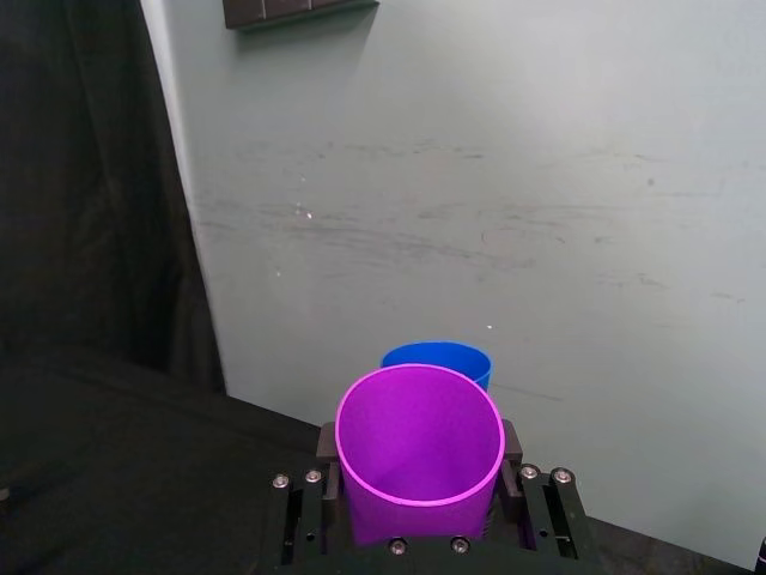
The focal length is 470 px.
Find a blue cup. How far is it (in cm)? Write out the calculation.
Location: (461, 358)
Edges: (393, 349), (490, 370)
Apparent span = √((490 - 393)² + (370 - 349)²) = 99 px
Physical span ≈ 5.9 cm
Depth = focal length · physical span / apparent span = 470 · 5.9 / 99 = 28.0 cm
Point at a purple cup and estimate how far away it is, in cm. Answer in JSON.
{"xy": [419, 430], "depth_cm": 17.3}
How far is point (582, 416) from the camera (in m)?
0.64
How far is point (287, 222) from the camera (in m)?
0.83
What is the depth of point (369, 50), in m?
0.66
